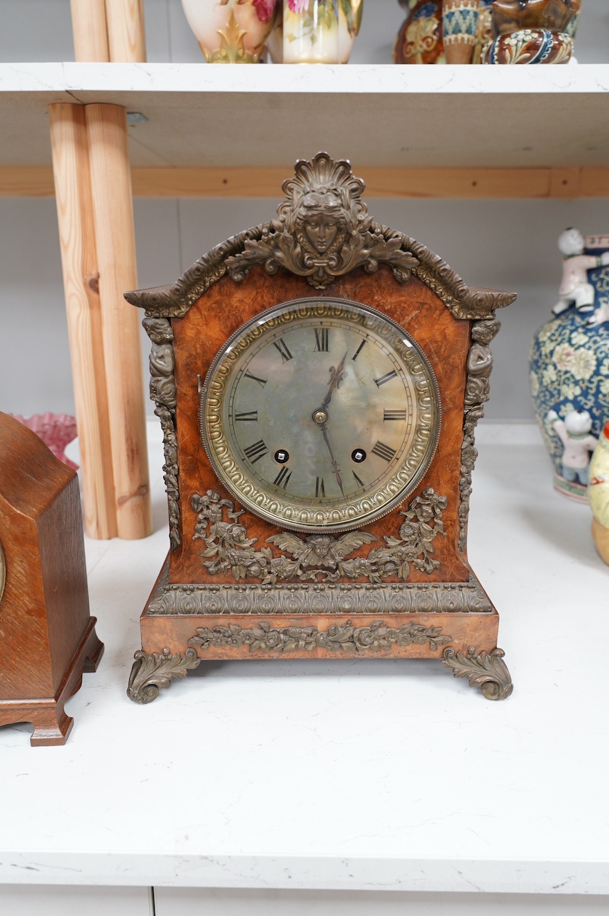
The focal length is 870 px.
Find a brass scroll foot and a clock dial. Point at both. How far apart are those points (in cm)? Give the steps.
Brass scroll foot: at (158, 672), depth ≈ 70.3 cm
Clock dial: at (320, 414), depth ≈ 68.6 cm
Gap across the image ≈ 24.5 cm
Depth gap = 70.3 - 68.6 = 1.7 cm
Distance = √(gap across the image² + depth gap²) = √(24.5² + 1.7²) = 24.6 cm
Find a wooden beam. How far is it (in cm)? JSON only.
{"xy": [82, 315], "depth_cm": 91.6}
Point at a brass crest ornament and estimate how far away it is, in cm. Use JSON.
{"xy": [323, 230], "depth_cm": 63.9}
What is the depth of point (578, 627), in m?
0.800
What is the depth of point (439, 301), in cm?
67.7
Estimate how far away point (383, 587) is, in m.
0.720
